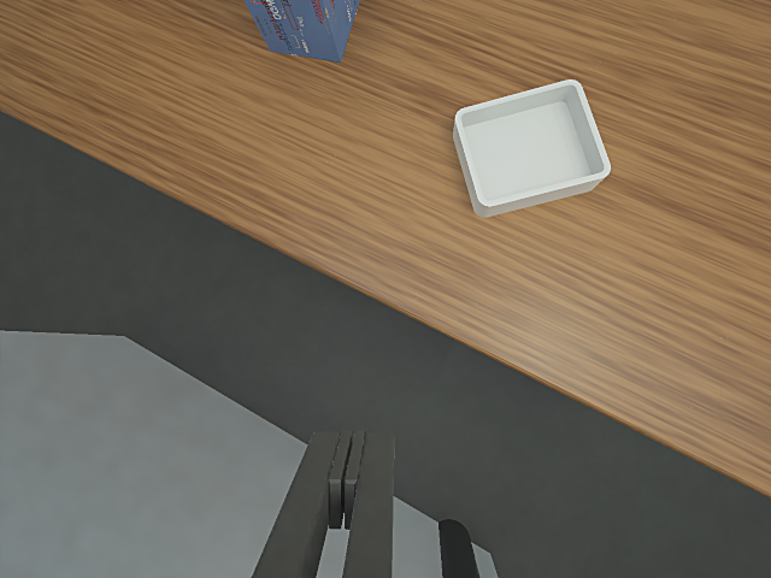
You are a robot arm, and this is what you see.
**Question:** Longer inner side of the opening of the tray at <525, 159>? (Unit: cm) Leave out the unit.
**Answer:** 9

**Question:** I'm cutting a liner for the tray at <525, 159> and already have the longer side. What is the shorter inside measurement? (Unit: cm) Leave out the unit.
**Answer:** 8

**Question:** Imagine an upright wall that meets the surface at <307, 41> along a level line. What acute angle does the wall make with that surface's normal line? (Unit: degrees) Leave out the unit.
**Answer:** 90

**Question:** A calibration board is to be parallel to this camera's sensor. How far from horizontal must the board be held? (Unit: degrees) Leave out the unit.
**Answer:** 11

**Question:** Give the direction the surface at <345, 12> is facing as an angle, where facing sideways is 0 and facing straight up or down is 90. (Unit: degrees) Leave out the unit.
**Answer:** 0

